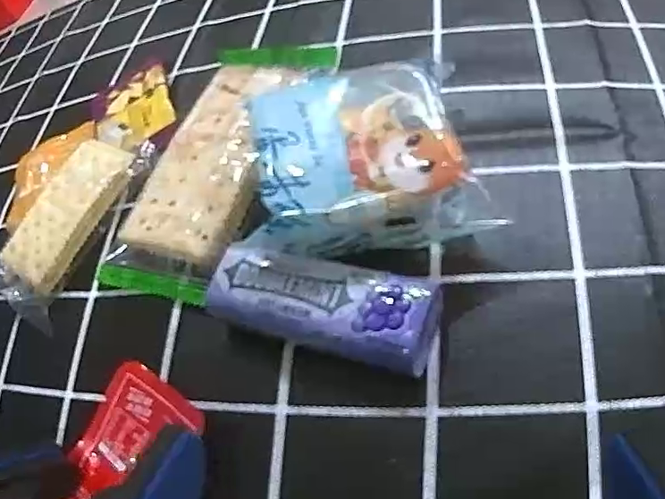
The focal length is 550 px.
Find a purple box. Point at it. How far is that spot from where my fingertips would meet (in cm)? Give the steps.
Where the fingertips would meet: at (406, 433), depth: about 12.9 cm
Purple box: at (356, 313), depth: about 16.3 cm
Ahead = object depth - fingertip depth = 16.3 - 12.9 = 3.4 cm
Right of the fingertips: about -1.5 cm
Down from the fingertips: about -2.7 cm
Straight-line distance = sqrt(ahead^2 + right^2 + down^2) = sqrt(3.4^2 + (-1.5)^2 + (-2.7)^2) = 4.6 cm
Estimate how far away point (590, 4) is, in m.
0.243
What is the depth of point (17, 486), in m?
0.143
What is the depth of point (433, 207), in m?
0.165
